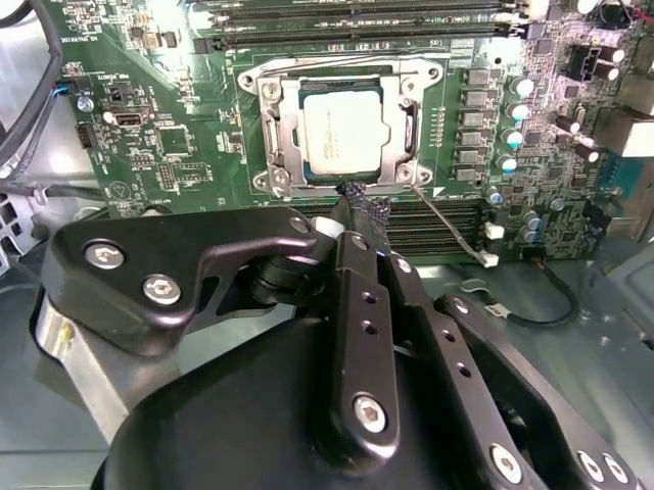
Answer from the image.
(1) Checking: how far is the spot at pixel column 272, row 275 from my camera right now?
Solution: about 107 millimeters
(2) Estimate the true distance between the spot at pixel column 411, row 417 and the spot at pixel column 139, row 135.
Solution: about 209 millimeters
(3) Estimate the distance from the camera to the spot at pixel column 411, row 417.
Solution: about 74 millimeters
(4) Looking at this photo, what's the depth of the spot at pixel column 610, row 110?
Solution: about 206 millimeters
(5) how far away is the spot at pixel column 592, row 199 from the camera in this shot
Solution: about 236 millimeters
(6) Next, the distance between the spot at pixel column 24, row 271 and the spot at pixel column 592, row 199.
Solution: about 349 millimeters
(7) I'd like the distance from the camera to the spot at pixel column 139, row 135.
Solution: about 221 millimeters
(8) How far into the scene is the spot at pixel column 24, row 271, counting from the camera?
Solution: about 252 millimeters
